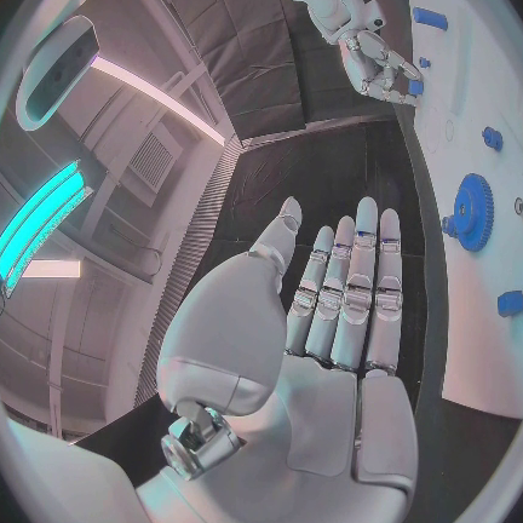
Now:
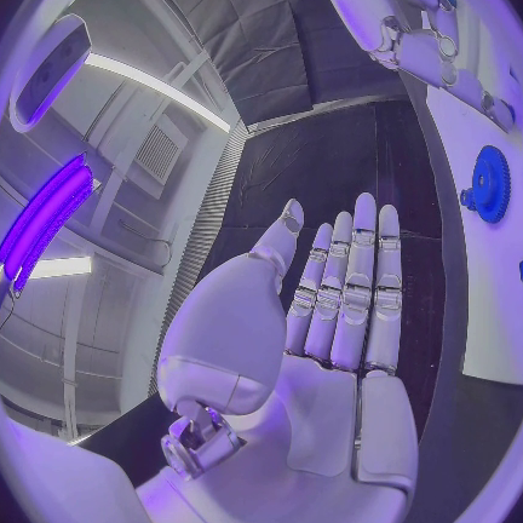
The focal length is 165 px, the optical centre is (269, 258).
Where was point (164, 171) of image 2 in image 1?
[157, 179]
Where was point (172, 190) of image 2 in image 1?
[165, 199]
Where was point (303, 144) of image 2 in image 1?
[295, 162]
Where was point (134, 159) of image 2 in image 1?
[129, 165]
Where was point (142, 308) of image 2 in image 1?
[130, 316]
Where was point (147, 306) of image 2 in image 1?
[135, 315]
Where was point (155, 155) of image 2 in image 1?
[149, 163]
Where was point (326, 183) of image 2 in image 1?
[316, 201]
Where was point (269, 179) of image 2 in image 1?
[260, 195]
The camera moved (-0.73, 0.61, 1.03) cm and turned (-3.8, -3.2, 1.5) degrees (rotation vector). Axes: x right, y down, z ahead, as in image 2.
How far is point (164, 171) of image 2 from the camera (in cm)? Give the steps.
Same point in image 1: (157, 179)
Lens distortion: too large to triangulate
Depth ≈ 173.4 cm
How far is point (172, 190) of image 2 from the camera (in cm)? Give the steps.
Same point in image 1: (165, 199)
Lens distortion: too large to triangulate
Depth ≈ 182.9 cm
